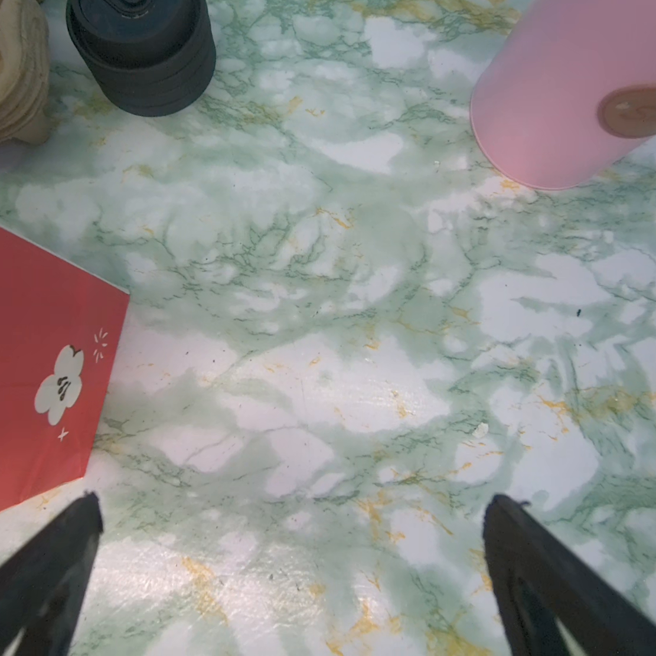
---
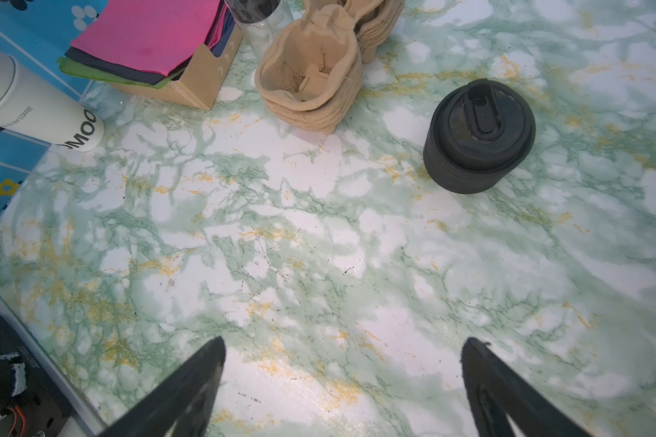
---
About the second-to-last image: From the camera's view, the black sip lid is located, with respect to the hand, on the left.
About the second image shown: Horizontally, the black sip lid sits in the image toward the right.
